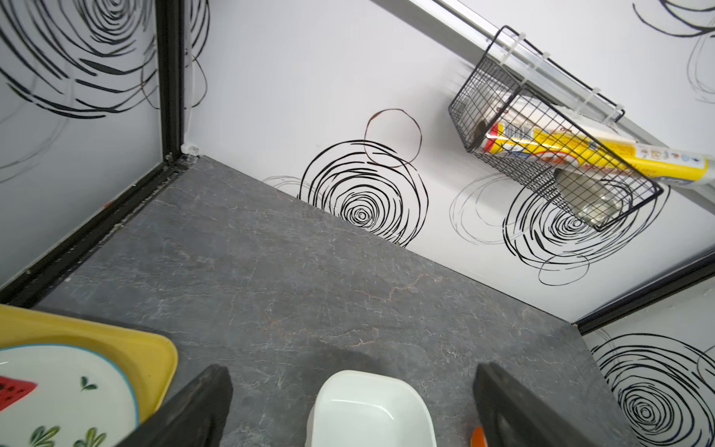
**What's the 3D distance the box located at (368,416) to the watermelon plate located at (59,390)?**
The distance is about 13.8 in.

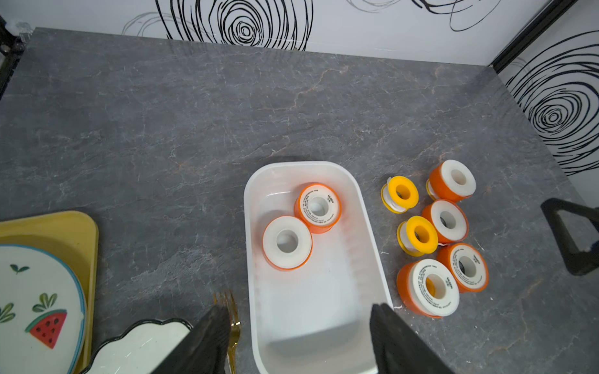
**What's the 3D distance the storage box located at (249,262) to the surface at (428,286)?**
The distance is about 10.2 in.

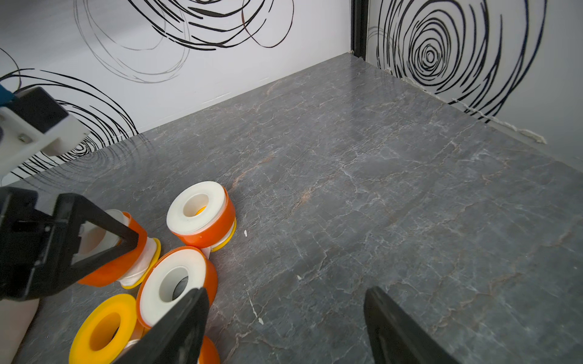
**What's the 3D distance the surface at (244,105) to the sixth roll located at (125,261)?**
The distance is about 14.2 in.

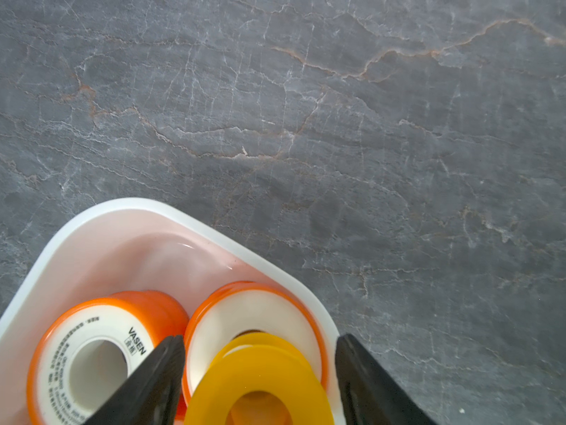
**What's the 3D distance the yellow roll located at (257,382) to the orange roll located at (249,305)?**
The distance is about 1.4 in.

